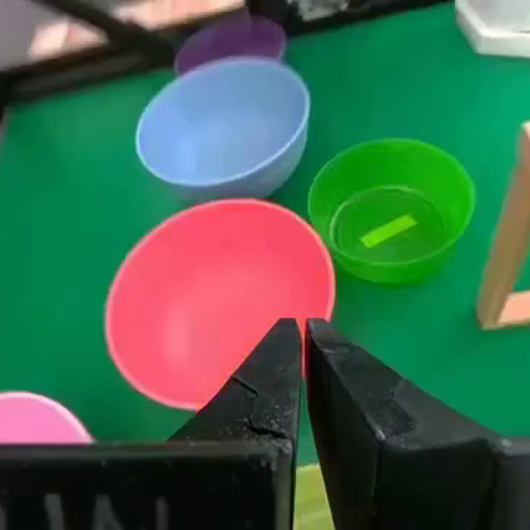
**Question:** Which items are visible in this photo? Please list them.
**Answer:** Several colored bowls, a wooden frame piece, a white object, and black gripper jaws.

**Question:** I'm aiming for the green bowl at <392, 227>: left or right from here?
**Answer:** right

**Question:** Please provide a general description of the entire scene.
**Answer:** The camera looks past black gripper jaws toward a green surface holding several round containers in various colors. A light wooden piece stands at the right edge, and part of a white object appears in the upper right corner. A dark edge runs along the far side of the surface.

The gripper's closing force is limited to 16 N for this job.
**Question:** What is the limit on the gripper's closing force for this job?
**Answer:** The limit is 16 N.

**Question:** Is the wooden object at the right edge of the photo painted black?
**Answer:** No, it is a light, natural wood color.

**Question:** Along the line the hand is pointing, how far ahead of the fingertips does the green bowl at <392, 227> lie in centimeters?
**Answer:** about 27.7 centimeters

